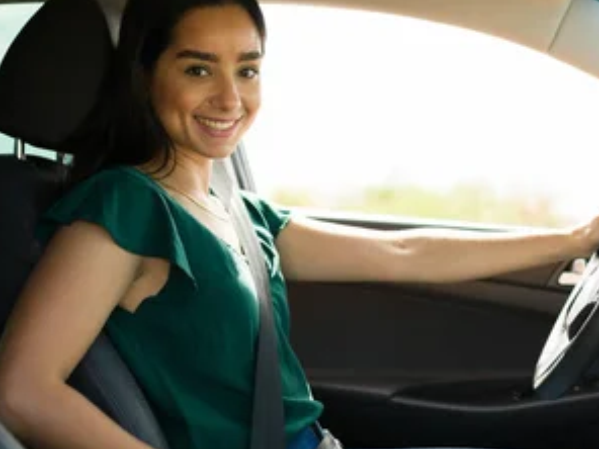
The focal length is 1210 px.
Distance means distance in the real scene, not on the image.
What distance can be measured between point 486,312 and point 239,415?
1.07m

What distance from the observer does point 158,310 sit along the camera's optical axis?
1.76m

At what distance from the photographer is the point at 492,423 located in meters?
2.63

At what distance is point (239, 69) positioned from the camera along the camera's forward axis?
198cm

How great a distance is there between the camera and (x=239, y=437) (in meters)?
1.79

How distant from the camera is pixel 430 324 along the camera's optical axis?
9.05 ft

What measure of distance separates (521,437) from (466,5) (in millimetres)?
941

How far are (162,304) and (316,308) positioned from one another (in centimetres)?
104

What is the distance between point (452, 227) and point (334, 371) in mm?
433

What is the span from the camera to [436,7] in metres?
2.44

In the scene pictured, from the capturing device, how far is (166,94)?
1.95 metres

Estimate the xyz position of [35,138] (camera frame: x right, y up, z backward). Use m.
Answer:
(-0.40, 0.13, -1.86)

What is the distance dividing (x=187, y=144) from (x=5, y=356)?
50 cm

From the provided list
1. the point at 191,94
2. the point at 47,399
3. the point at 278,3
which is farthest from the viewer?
the point at 278,3

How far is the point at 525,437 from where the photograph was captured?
2621 mm

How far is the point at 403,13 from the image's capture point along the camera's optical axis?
250 cm

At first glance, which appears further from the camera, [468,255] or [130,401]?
[468,255]

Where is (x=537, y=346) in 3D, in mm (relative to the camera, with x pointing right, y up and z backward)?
(538, -277, -2715)

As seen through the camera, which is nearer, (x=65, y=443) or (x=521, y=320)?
(x=65, y=443)

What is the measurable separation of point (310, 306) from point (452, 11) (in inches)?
29.9

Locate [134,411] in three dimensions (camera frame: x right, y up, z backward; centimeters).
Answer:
(-23, -26, -169)

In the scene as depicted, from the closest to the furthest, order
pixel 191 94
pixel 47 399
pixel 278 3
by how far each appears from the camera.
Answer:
pixel 47 399, pixel 191 94, pixel 278 3

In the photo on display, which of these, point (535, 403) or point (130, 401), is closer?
point (130, 401)
